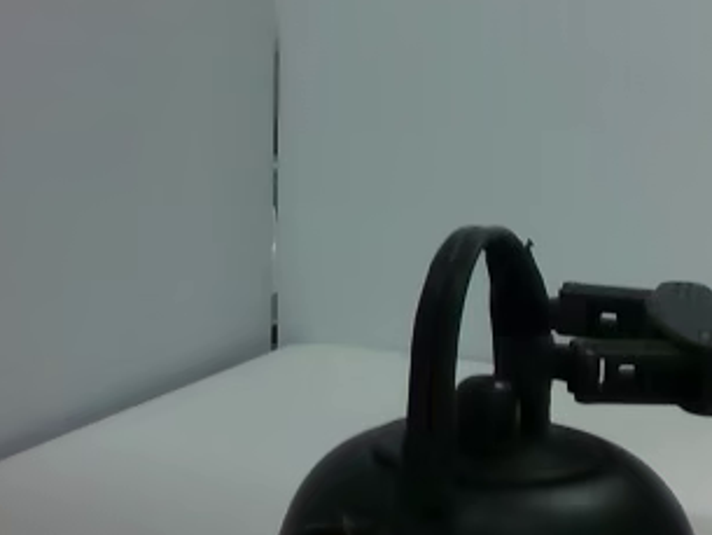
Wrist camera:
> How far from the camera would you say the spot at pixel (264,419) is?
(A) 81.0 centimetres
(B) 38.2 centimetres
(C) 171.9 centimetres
(A) 81.0 centimetres
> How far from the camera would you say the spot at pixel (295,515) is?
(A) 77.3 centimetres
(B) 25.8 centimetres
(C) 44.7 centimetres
(C) 44.7 centimetres
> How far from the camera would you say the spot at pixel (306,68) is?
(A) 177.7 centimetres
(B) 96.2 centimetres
(B) 96.2 centimetres
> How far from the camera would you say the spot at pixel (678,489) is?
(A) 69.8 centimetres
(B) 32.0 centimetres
(A) 69.8 centimetres
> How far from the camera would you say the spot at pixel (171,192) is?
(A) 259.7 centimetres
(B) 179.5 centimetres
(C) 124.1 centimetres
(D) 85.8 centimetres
(D) 85.8 centimetres
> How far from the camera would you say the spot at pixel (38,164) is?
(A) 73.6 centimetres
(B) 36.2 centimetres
(A) 73.6 centimetres
